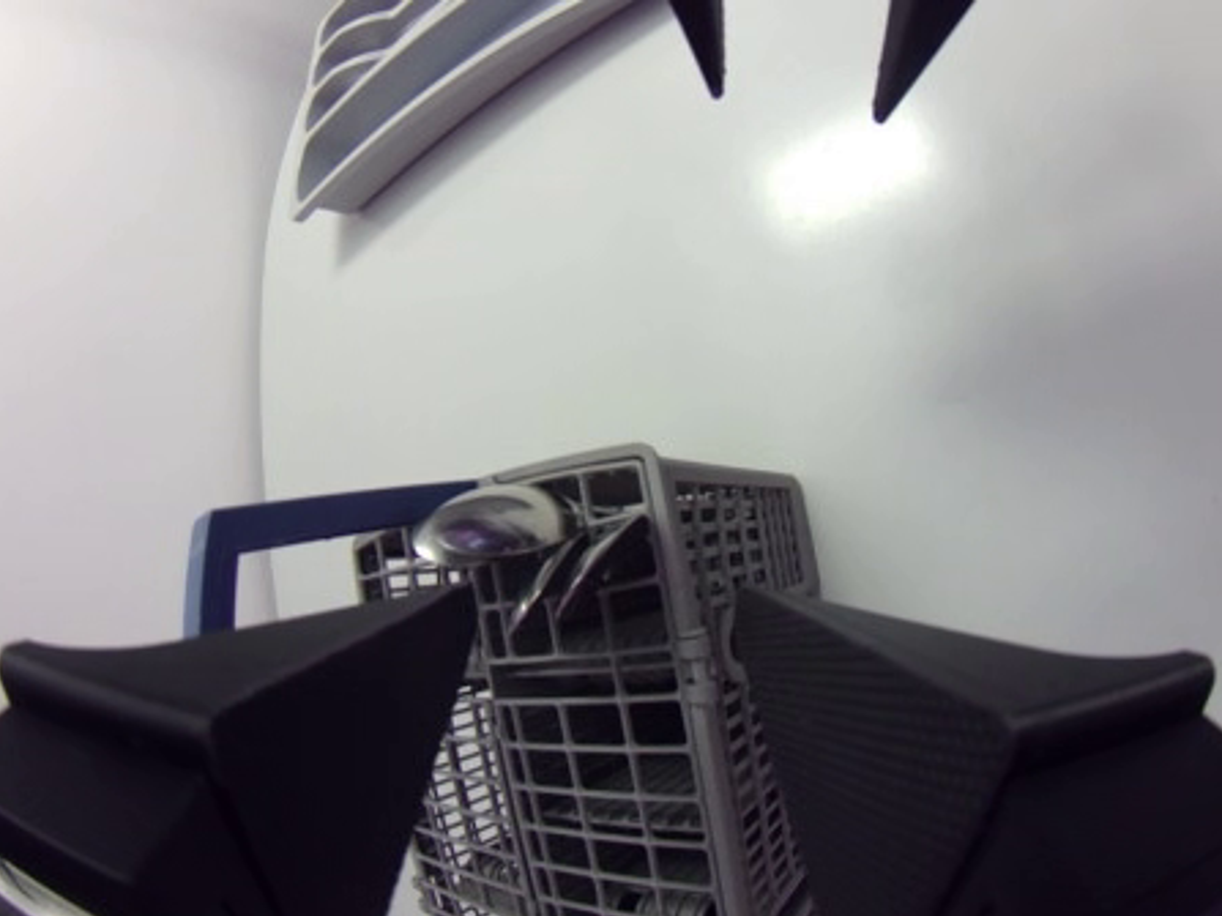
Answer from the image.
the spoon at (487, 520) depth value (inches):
6.1
